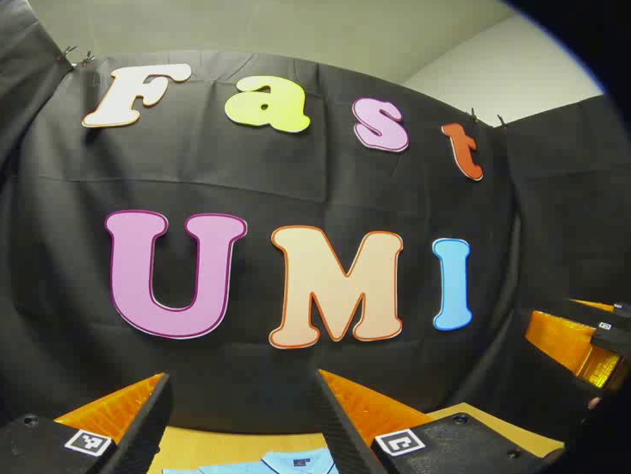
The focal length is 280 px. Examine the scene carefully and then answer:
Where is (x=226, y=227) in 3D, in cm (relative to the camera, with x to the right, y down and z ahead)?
(-16.8, -2.3, 50.5)

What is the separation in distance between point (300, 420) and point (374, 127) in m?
0.912

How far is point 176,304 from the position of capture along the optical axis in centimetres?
47.7

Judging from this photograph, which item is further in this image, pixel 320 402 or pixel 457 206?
pixel 457 206

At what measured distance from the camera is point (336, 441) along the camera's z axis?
8.6 centimetres

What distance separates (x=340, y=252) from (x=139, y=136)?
0.568m

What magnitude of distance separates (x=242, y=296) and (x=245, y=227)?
0.522 feet

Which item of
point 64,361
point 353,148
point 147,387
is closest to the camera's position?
point 147,387

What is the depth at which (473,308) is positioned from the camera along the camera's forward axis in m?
0.700

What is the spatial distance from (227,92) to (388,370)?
89.9 cm

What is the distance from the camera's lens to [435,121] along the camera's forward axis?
2.682ft

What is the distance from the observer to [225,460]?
377 millimetres

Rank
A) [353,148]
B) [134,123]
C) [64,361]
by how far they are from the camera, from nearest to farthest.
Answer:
1. [64,361]
2. [134,123]
3. [353,148]

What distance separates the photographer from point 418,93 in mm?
845

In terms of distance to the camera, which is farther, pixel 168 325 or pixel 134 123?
pixel 134 123

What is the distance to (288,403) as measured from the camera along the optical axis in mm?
527

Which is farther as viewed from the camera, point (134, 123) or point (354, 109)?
point (354, 109)

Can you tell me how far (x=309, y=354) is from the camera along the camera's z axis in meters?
0.545

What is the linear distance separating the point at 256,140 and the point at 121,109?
38.7 cm

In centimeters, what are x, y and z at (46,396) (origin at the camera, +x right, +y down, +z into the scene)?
(-62.4, 44.7, 30.5)

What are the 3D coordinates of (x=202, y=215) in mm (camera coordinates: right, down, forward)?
(-216, -51, 498)

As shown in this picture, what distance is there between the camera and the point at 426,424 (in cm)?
7.3

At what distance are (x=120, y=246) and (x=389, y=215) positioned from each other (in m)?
0.621
